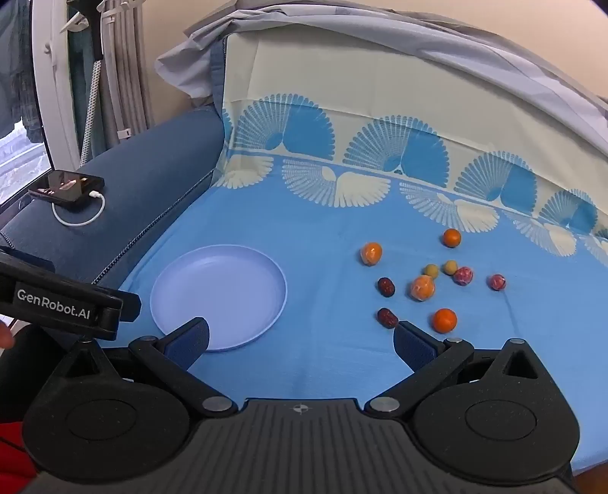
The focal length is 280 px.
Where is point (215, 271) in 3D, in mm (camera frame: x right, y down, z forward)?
(-139, 27, 443)

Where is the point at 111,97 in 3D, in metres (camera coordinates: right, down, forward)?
(-0.619, -0.510, 0.660)

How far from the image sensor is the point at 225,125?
694 mm

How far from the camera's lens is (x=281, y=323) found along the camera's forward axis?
1.255ft

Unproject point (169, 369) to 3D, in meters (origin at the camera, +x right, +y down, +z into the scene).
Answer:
(-0.037, 0.032, 0.069)

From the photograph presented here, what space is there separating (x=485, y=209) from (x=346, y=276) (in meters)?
0.469

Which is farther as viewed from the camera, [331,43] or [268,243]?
[331,43]

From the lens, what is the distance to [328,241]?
0.528 metres

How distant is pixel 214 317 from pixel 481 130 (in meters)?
0.738

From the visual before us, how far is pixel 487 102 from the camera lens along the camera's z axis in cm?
53.2

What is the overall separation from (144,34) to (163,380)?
1.274m

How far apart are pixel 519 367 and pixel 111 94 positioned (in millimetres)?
1058

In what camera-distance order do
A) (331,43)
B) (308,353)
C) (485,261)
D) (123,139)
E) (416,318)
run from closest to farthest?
(308,353) < (416,318) < (485,261) < (331,43) < (123,139)

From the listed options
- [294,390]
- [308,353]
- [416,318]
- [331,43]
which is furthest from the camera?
[331,43]

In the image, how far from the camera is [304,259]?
48.9 cm

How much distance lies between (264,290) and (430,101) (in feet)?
1.946

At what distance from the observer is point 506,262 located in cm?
48.3

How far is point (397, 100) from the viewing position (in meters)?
0.599

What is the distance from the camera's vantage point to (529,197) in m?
0.609

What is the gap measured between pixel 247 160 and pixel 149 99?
2.103ft

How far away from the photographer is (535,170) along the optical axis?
0.566 m

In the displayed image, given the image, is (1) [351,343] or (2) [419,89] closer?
(1) [351,343]
